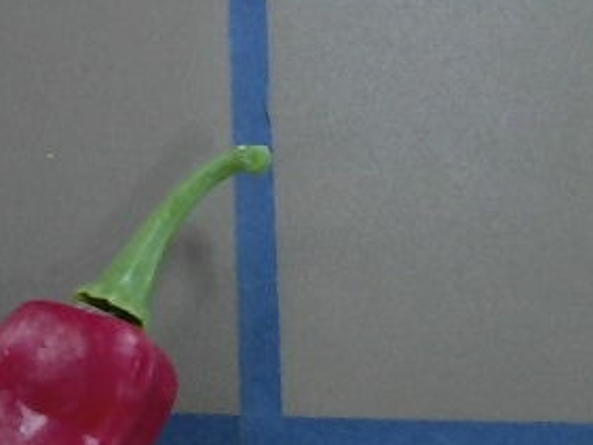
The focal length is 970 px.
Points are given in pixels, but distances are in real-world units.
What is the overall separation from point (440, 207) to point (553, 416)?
2.12 inches

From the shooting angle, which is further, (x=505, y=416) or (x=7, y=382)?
(x=505, y=416)

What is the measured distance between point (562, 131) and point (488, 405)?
72mm

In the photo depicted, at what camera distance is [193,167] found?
0.764 ft

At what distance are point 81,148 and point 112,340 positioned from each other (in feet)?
0.204

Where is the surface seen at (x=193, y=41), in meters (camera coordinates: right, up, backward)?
(-0.026, 0.045, -0.243)

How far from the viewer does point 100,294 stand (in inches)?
7.86

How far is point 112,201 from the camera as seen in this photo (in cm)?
22.6

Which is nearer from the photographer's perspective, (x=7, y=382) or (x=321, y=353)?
(x=7, y=382)

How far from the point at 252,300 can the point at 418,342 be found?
39 mm

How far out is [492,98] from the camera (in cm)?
25.3

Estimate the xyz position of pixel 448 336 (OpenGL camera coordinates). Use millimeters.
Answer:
(34, -26, -231)

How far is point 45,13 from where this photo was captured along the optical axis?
239 millimetres

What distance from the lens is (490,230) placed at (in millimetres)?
241

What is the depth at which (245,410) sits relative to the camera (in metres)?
0.216

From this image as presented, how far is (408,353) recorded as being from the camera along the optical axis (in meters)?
0.227

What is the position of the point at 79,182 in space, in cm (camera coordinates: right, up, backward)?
(-5.1, 1.0, -22.7)

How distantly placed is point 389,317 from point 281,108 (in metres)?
0.057

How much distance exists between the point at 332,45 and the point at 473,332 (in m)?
0.078

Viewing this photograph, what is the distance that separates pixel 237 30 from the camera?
0.245 metres

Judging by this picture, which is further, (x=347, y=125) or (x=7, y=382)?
(x=347, y=125)
